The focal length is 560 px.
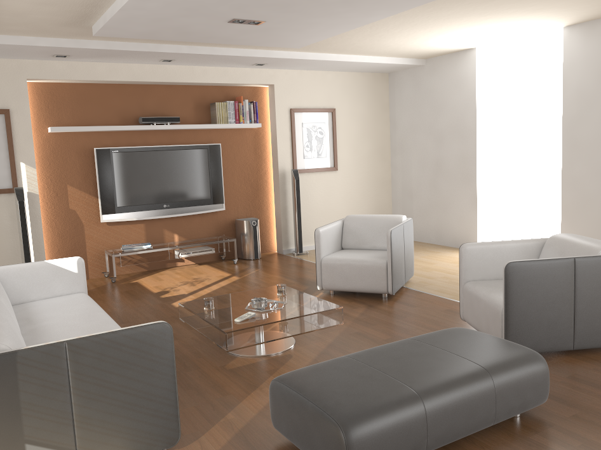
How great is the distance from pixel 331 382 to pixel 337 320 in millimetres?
1467

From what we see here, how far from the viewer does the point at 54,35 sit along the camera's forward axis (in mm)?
5312

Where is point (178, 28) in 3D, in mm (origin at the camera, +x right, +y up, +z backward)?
(-1053, 1705, -4877)

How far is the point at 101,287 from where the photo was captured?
6281 millimetres

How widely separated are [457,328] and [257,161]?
4.97m

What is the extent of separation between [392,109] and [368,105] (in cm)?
41

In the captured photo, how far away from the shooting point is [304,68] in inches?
298

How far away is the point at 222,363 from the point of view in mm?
3821

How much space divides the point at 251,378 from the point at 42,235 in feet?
12.5

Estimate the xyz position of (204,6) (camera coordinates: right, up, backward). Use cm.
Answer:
(-72, 163, -421)

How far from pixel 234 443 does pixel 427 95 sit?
6.21 meters

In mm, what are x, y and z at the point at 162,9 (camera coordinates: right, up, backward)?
(-1036, 1623, -4244)

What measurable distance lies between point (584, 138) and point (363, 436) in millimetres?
4920

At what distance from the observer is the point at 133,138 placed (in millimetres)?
6894

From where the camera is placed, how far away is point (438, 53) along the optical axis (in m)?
7.37

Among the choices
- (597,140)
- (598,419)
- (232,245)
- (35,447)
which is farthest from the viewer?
(232,245)

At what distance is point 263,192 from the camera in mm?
7872

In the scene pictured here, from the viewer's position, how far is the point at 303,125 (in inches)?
307

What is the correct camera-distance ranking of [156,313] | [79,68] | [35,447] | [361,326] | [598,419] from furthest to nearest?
1. [79,68]
2. [156,313]
3. [361,326]
4. [598,419]
5. [35,447]

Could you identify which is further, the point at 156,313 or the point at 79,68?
the point at 79,68

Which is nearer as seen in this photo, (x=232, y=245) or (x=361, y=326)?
(x=361, y=326)

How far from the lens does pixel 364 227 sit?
5825mm

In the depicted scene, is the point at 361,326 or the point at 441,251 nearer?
the point at 361,326
